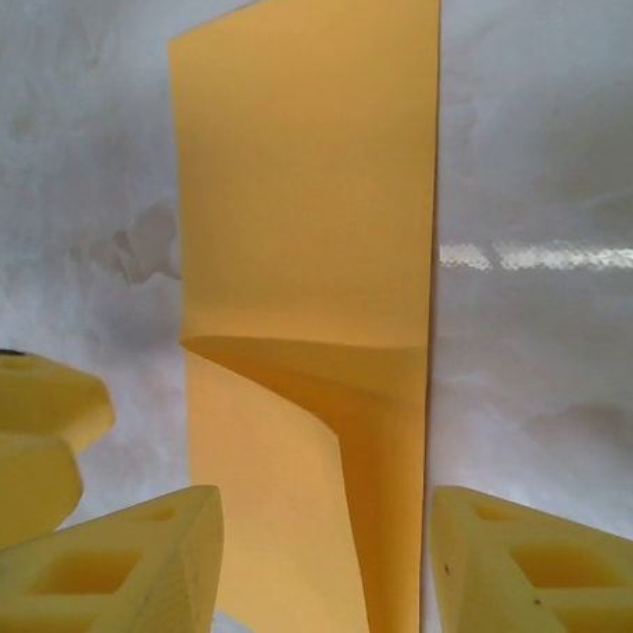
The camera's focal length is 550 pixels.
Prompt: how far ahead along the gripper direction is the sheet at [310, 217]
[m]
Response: 0.075

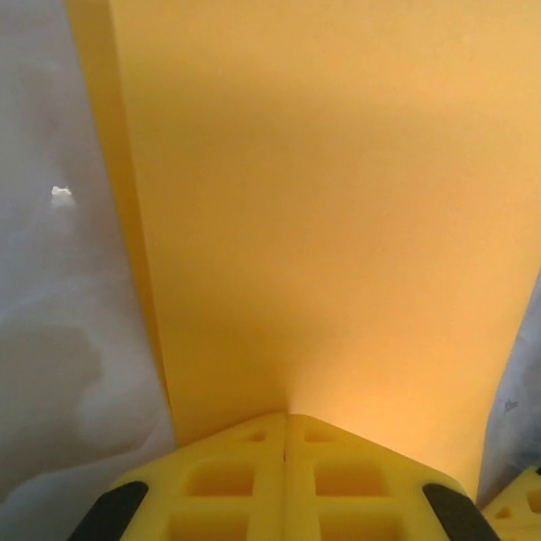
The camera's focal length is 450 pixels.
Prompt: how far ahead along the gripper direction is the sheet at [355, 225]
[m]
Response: 0.020

